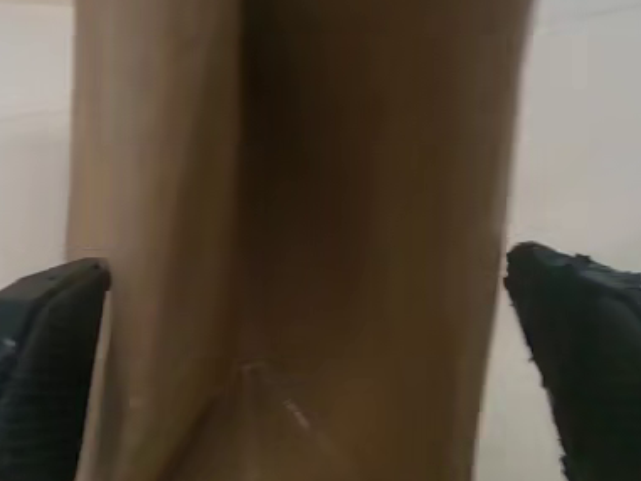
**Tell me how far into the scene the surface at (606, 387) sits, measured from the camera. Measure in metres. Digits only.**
0.078

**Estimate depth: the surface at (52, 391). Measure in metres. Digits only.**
0.073

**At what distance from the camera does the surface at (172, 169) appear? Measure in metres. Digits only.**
0.084

